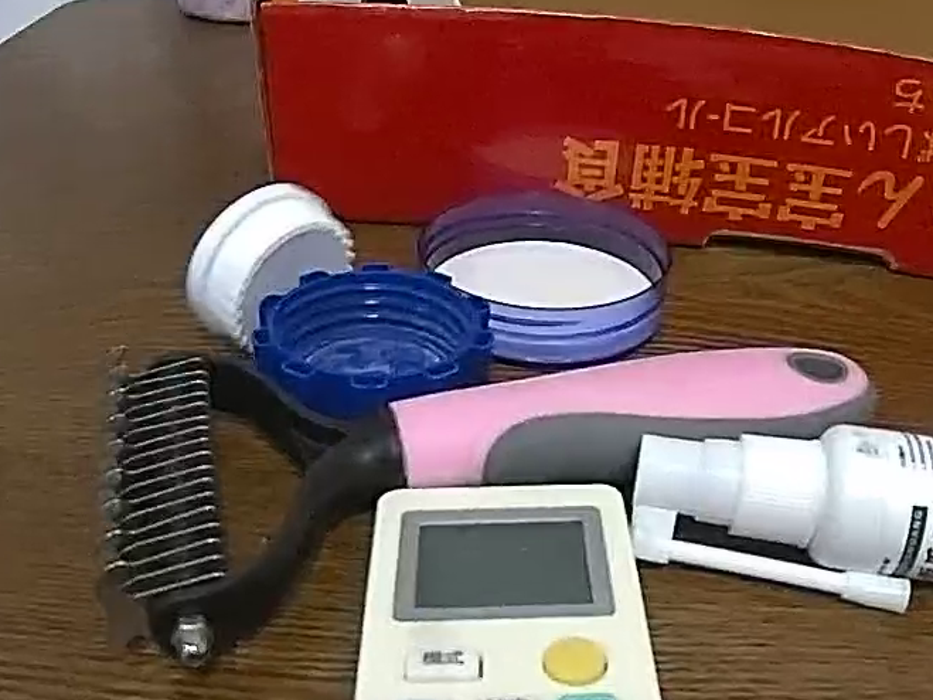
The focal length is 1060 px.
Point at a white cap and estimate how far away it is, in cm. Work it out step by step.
Location: (281, 233)
Endpoints: (194, 312), (326, 207)
Apparent span = √((326 - 194)² + (312 - 207)²) = 169 px
True span ≈ 4.0 cm
Depth = focal length × true span / apparent span = 1060 × 4.0 / 169 = 25.1 cm
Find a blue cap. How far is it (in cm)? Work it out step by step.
Location: (351, 342)
Endpoints: (259, 368), (482, 301)
Apparent span = √((482 - 259)² + (368 - 301)²) = 233 px
True span ≈ 5.3 cm
Depth = focal length × true span / apparent span = 1060 × 5.3 / 233 = 24.1 cm
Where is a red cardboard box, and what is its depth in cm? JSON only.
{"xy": [925, 111], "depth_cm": 26.7}
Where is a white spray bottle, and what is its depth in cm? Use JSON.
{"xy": [878, 502], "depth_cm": 18.7}
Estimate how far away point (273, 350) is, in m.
0.23
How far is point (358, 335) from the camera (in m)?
0.23
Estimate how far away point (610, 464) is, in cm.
20.7
